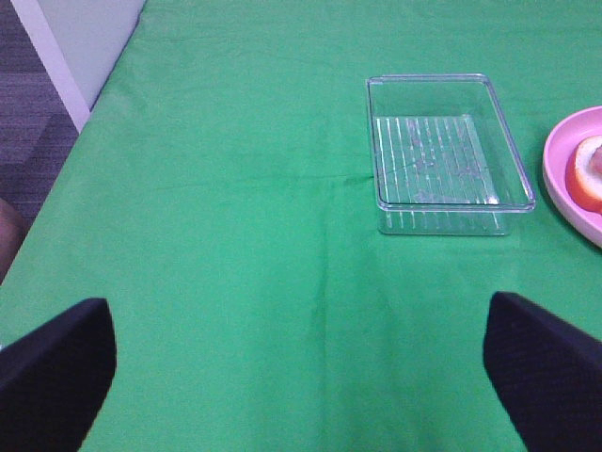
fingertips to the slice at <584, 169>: 440 mm
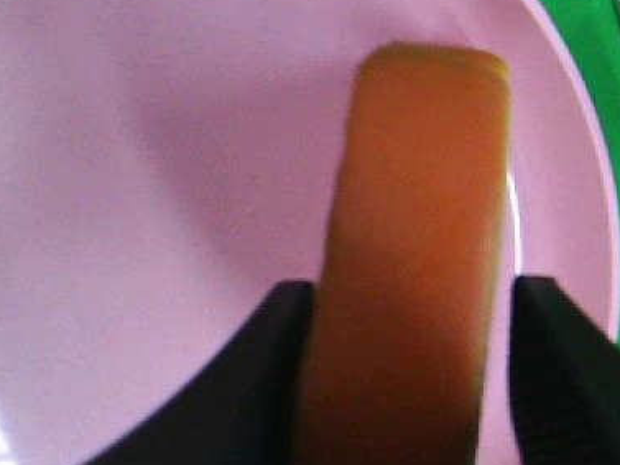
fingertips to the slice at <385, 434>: 27 mm
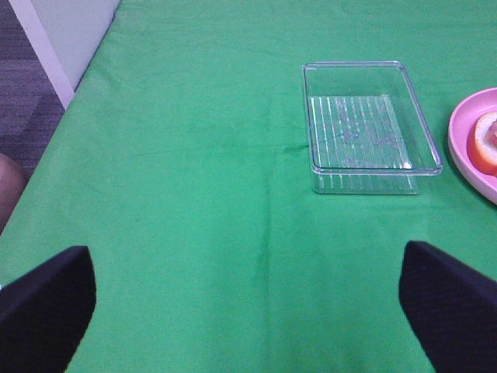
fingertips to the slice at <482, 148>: 429 mm
